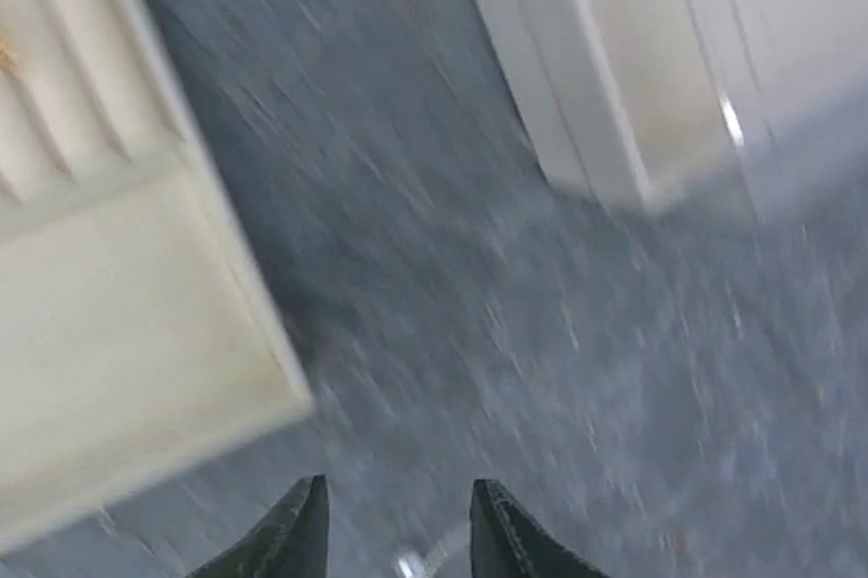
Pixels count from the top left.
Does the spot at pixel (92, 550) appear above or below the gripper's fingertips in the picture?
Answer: Below
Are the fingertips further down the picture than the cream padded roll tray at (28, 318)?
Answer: Yes
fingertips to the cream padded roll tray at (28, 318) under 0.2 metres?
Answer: Yes
